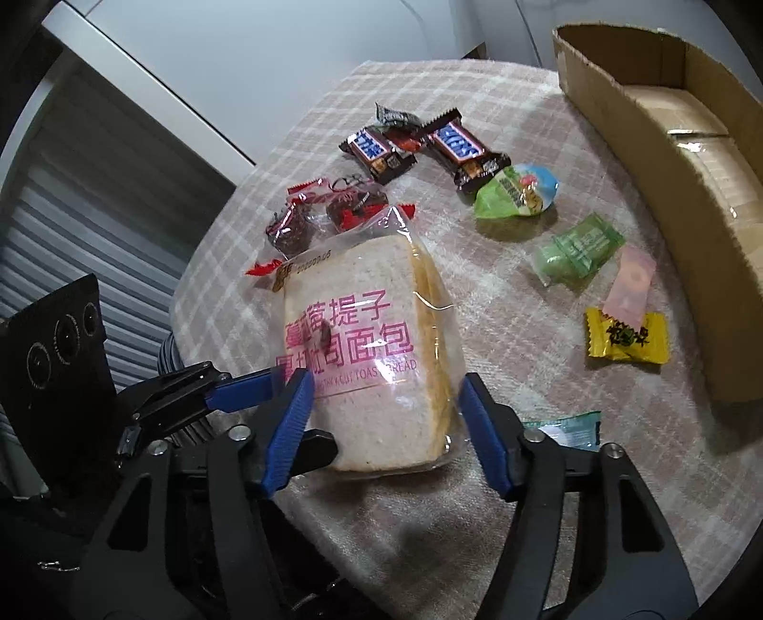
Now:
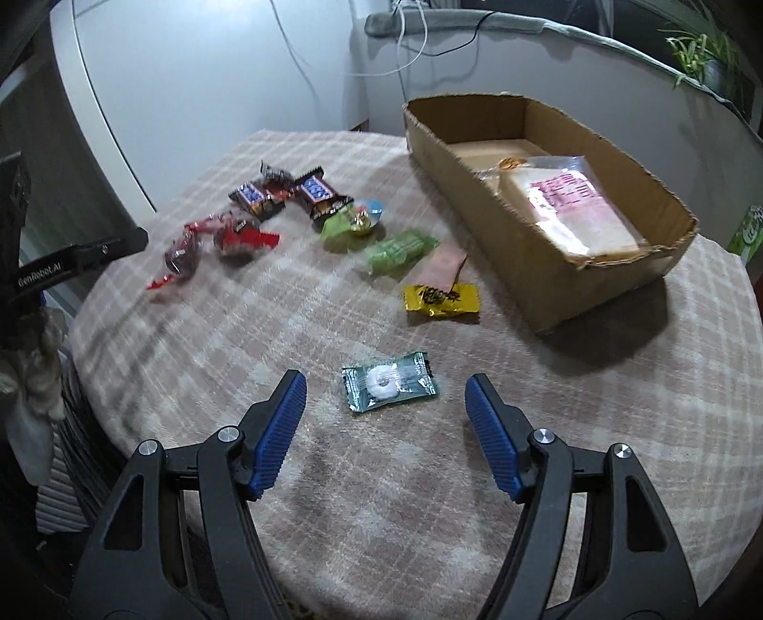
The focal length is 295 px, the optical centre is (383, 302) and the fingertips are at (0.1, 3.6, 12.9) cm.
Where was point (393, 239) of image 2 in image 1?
[573, 233]
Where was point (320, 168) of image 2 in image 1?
[455, 110]
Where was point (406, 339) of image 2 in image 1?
[581, 389]
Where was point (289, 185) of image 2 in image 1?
[418, 132]
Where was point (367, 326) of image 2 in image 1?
[537, 363]
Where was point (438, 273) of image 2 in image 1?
[630, 298]
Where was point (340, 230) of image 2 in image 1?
[504, 213]
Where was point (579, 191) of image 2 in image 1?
out of view
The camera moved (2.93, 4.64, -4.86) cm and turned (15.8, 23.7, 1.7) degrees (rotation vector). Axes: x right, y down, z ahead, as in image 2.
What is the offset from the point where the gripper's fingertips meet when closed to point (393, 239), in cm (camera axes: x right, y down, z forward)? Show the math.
Same point in image 1: (573, 233)
Lens distortion: too large to triangulate
Estimated depth ≈ 20.3 cm
Right of the camera = (x - centre x) * depth / focal length = (393 - 383) * 20.3 / 295 = 0.7 cm
Down from the camera = (y - centre y) * depth / focal length = (239 - 302) * 20.3 / 295 = -4.3 cm
From the fingertips = (right, down, depth) - fingertips = (0.7, -4.3, 20.3) - (0.1, 3.6, 12.9) = (0.6, -7.9, 7.4) cm
Is that point where the fingertips would close? no
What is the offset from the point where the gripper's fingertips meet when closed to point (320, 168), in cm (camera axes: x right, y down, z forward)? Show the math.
Same point in image 1: (455, 110)
Lens distortion: too large to triangulate
Estimated depth ≈ 27.1 cm
Right of the camera ≈ -6.4 cm
Down from the camera ≈ -13.5 cm
From the fingertips = (right, down, depth) - fingertips = (-6.4, -13.5, 27.1) - (0.1, 3.6, 12.9) = (-6.5, -17.1, 14.2) cm
Is that point where the fingertips would close? no
